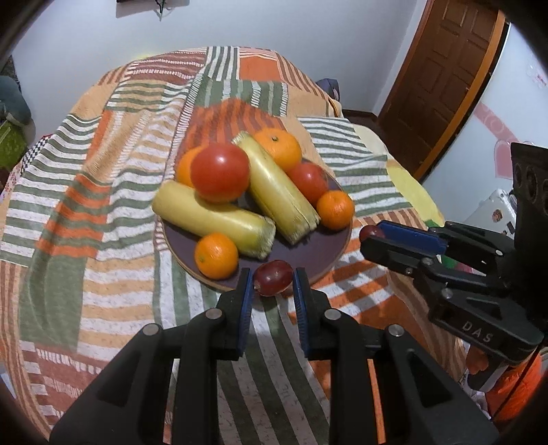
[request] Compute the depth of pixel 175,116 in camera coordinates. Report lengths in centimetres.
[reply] 28.6
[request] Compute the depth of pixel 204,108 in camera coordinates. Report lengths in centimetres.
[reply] 32.9
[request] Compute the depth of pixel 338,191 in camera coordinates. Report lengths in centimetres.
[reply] 19.4
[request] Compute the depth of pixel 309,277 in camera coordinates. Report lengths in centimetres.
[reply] 16.4
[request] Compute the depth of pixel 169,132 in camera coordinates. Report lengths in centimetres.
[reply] 27.0
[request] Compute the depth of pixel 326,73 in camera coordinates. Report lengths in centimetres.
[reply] 133.8
